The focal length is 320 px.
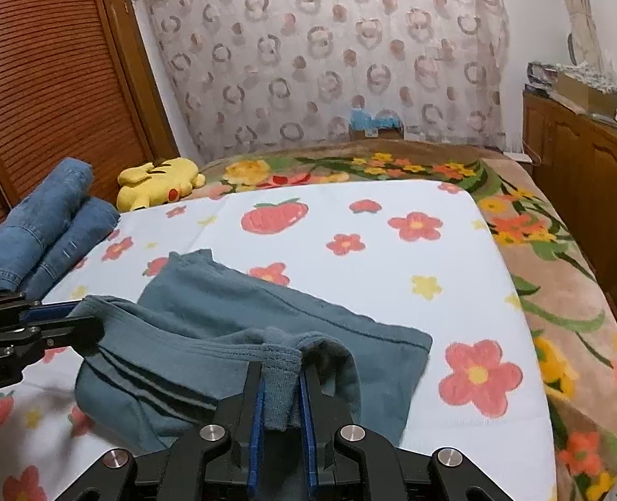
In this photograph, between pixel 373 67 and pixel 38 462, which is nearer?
pixel 38 462

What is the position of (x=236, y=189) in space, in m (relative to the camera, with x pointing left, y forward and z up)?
(0.266, 1.171, 0.234)

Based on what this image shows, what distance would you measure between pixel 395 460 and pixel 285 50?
2.065 metres

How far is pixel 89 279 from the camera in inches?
13.05

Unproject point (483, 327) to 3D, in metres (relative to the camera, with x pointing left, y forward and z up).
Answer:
(-0.122, 0.193, -0.049)

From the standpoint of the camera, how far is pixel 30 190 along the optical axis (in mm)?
686

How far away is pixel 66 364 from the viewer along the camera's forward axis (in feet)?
0.715

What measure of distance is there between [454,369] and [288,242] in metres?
0.198

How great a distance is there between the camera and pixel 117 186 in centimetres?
105.8

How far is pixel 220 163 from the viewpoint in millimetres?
1385

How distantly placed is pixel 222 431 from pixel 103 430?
0.540 feet

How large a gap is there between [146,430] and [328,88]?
199.1cm

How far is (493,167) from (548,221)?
1.356 ft

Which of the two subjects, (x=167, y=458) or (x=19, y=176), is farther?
(x=19, y=176)

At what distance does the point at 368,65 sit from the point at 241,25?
808 mm

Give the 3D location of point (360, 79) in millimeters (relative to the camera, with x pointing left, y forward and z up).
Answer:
(-326, 1720, 1038)

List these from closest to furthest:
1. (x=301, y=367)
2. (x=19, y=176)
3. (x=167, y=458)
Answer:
(x=167, y=458), (x=301, y=367), (x=19, y=176)

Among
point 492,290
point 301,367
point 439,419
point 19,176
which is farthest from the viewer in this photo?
point 19,176

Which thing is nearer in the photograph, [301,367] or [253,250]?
[301,367]

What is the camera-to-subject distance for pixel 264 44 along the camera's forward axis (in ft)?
5.485

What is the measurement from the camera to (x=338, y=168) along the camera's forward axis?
1.178 metres

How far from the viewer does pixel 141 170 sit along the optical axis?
1.082m

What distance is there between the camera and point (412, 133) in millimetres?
1818
